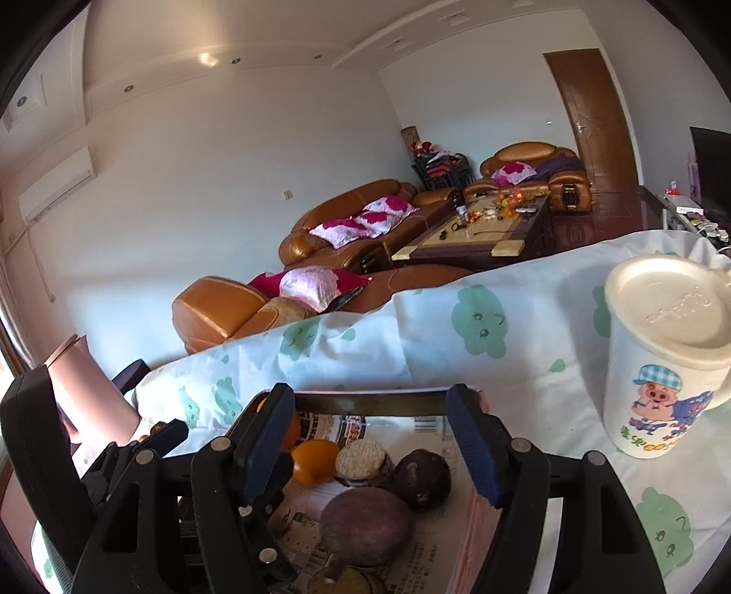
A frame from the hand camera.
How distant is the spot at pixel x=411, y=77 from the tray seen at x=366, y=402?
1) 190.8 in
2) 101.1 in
1
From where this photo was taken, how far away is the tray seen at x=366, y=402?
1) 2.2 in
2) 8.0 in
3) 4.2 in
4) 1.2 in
2
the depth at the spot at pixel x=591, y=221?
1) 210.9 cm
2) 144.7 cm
1
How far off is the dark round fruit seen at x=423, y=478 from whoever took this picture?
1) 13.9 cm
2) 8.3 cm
1
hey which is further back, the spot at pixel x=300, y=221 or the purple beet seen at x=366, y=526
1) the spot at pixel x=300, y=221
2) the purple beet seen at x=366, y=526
1
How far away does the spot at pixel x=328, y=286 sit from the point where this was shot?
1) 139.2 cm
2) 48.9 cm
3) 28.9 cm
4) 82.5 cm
1
